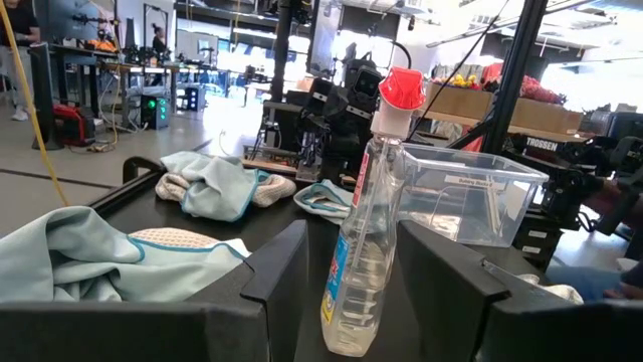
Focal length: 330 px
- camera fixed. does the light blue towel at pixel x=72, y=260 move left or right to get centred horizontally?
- Right
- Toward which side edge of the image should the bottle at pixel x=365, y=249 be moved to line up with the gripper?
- Left
